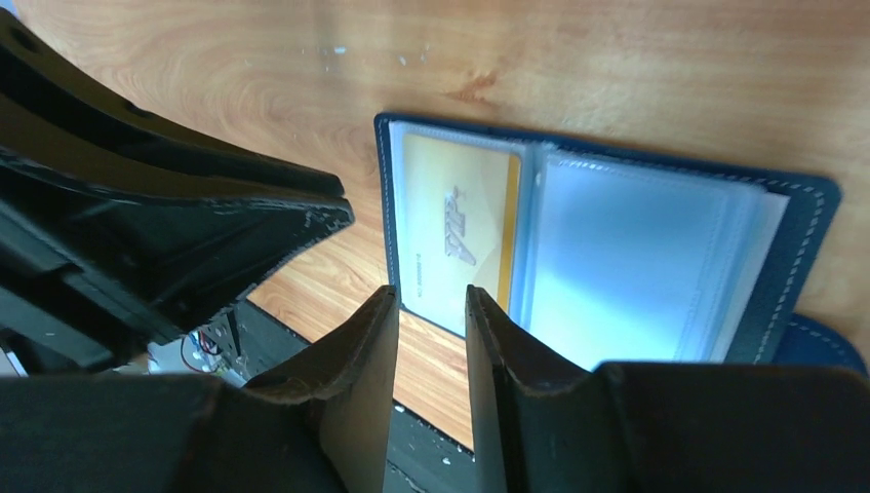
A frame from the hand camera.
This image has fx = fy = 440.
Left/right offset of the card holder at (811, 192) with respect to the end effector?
4.0in right.
